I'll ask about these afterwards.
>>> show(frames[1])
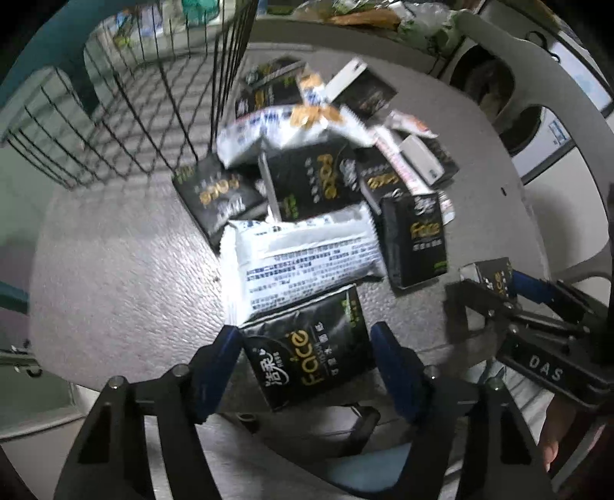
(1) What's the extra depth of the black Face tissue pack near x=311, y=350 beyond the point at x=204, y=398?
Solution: 5.1 cm
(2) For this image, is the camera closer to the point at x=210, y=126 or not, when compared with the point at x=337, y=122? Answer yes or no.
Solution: no
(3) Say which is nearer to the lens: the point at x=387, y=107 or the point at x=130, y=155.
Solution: the point at x=130, y=155
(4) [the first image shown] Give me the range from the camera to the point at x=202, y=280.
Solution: 14.7 cm
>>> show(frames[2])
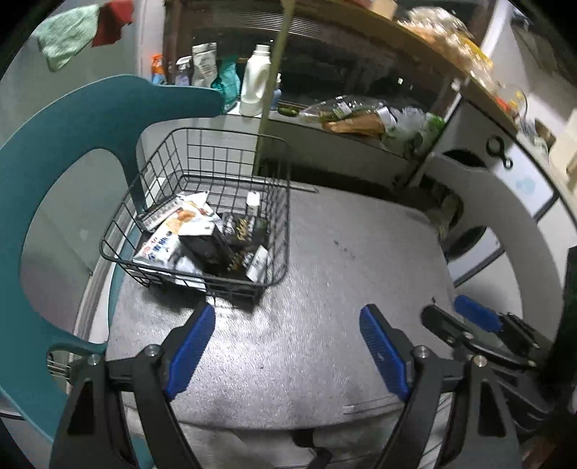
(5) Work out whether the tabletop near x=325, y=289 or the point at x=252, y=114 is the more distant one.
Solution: the point at x=252, y=114
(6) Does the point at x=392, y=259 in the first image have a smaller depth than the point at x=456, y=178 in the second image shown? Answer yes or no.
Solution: yes
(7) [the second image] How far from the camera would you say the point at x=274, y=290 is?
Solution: 33.3 cm
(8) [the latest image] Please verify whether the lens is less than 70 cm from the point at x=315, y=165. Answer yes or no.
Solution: no
